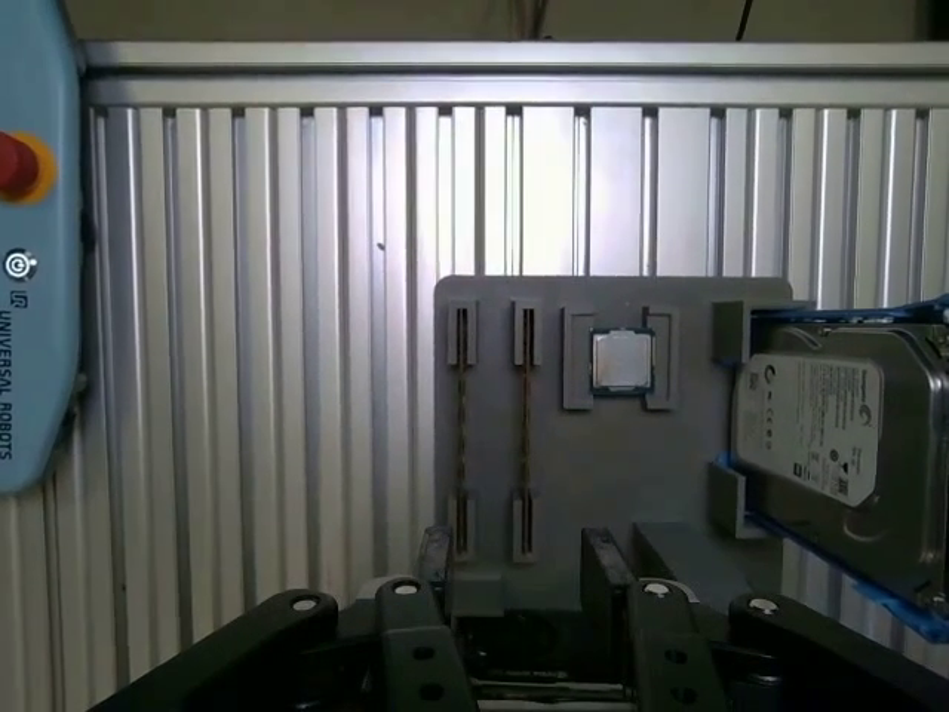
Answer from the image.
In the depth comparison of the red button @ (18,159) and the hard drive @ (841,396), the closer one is the hard drive.
